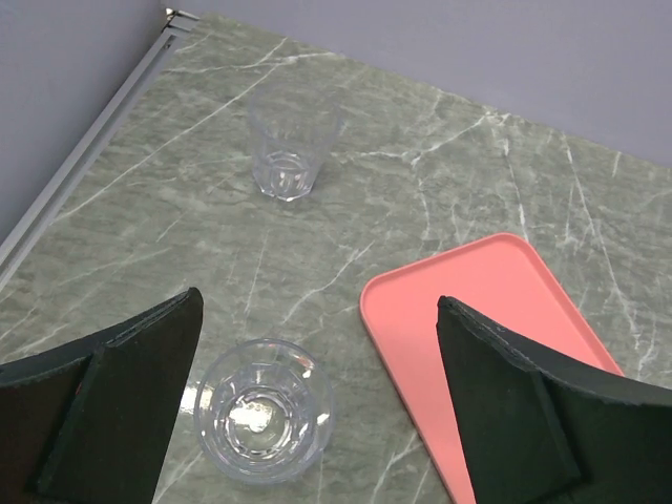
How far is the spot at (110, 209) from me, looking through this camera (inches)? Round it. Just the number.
15
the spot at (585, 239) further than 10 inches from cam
yes
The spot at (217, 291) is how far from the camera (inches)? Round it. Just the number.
14
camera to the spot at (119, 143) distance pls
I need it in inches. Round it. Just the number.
17
